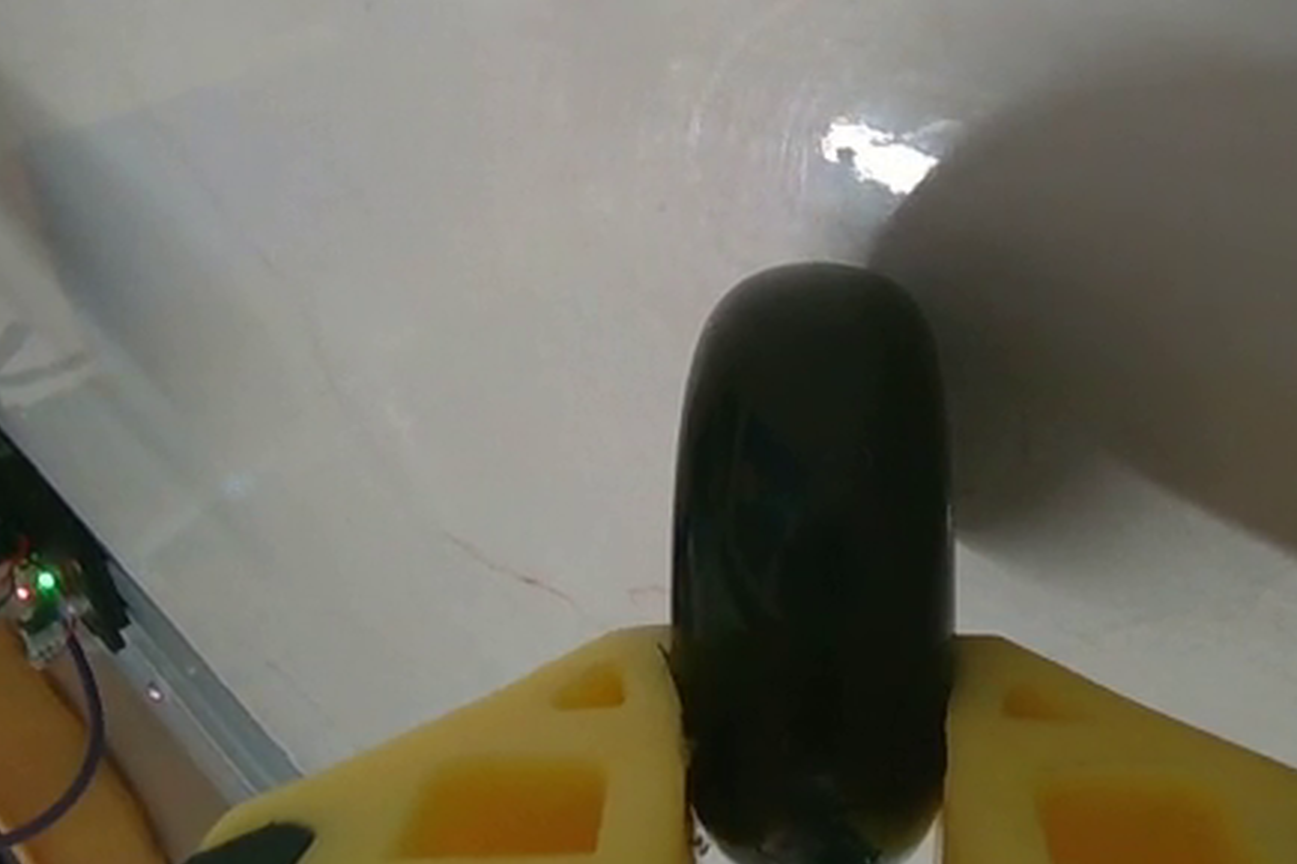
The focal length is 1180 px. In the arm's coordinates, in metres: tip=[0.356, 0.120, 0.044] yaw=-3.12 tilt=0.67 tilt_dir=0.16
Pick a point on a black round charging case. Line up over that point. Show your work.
Black round charging case: at (814, 551)
Spot straight below the gripper: (1013, 502)
Gap right in the image ≈ 0.002 m
Gap up in the image ≈ 0.021 m, after correcting for the viewing angle (in raw pixels, the point is below the landing spot)
Image right, in the arm's axes = (cos(yaw), sin(yaw)) = (cos(-3.12), sin(-3.12)) = (-1.000, -0.022)
Image up, in the arm's axes = (-sin(yaw), cos(yaw)) = (0.022, -1.000)
Move = gap right × image right + gap up × image up = 0.002 × (-1.000, -0.022) + 0.021 × (0.022, -1.000) = (-0.002, -0.021) m
Goal = tip + move = (0.356, 0.120) + (-0.002, -0.021) = (0.354, 0.099) m
Distance to move = √((-0.002)² + (-0.021)²) = 0.021 m
Lined up to begin with (within 0.02 m)? 0.021 ≥ 0.02, so no
